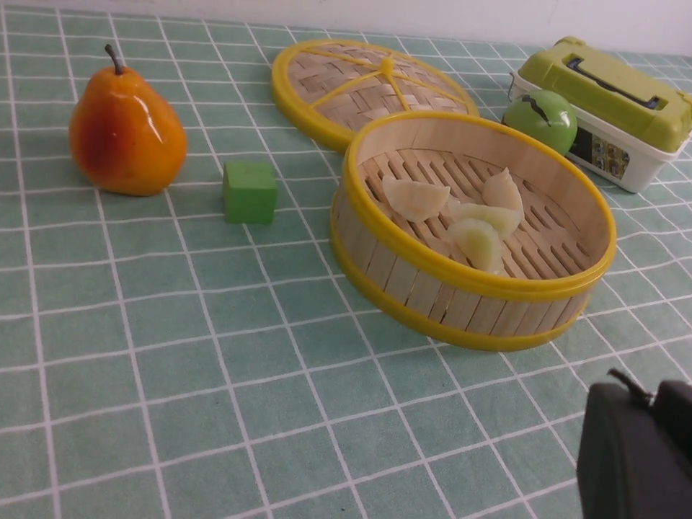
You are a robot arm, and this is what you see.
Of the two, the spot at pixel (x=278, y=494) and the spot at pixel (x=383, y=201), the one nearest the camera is the spot at pixel (x=278, y=494).
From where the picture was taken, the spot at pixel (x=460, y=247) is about 0.499 m away.
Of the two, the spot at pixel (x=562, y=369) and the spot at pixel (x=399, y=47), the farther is the spot at pixel (x=399, y=47).
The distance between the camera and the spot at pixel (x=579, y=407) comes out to 0.462 m.
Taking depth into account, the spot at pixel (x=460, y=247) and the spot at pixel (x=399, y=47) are 0.443 m apart.
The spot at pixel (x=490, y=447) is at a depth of 0.417 m.
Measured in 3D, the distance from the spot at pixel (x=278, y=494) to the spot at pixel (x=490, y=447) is 0.142 m.
